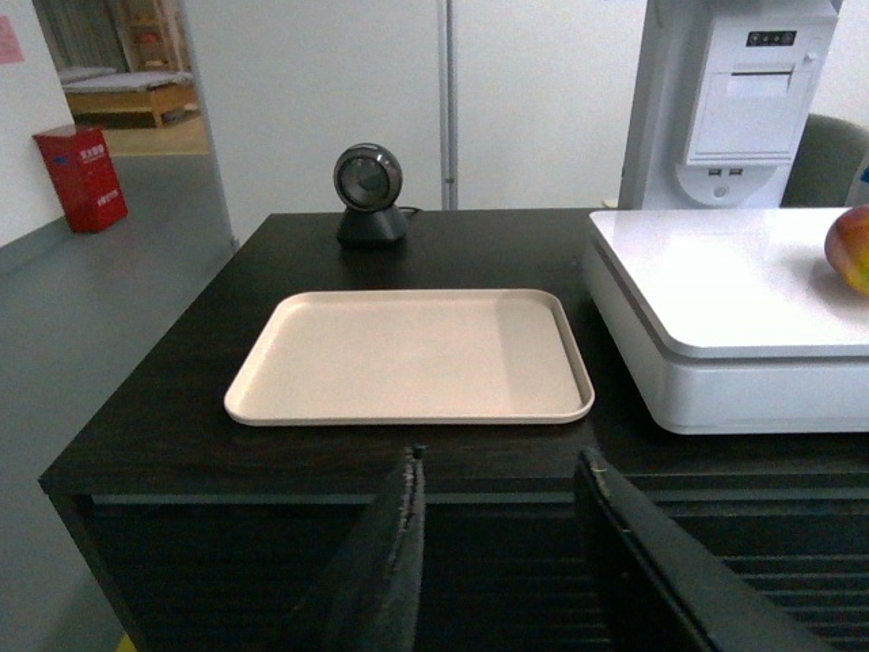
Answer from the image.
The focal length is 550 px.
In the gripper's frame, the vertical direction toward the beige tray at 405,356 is down.
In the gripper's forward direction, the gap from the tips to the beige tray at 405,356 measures 35.8 centimeters.
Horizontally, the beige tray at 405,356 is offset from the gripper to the left.
